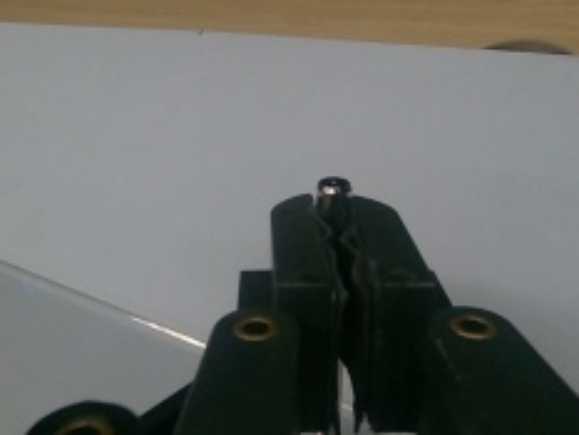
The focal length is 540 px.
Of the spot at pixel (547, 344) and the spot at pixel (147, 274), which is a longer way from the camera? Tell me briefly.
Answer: The spot at pixel (147, 274) lies farther out.
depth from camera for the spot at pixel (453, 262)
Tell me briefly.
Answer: The camera is 15.5 centimeters from the spot at pixel (453, 262).
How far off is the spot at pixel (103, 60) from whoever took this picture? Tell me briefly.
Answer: 28.7 centimeters.
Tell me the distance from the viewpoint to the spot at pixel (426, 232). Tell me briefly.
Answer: Approximately 16.5 centimeters.
